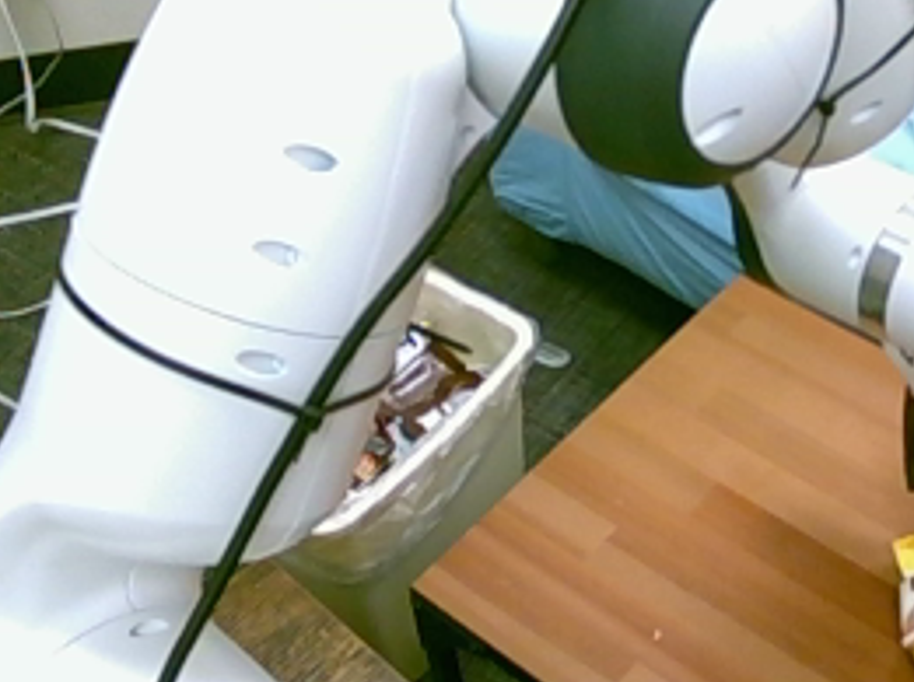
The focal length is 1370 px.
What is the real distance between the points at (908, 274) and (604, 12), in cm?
40.0
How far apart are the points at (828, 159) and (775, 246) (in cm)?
20.3
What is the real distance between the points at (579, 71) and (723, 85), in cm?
4.4
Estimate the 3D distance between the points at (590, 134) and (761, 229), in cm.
38.9
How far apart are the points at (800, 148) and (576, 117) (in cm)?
19.9
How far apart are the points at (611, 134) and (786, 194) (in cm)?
38.7
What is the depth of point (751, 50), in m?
0.412
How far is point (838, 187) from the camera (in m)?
0.804
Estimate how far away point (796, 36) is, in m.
0.421
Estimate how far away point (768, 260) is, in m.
0.829
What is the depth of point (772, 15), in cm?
41.2
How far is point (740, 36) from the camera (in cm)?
40.9
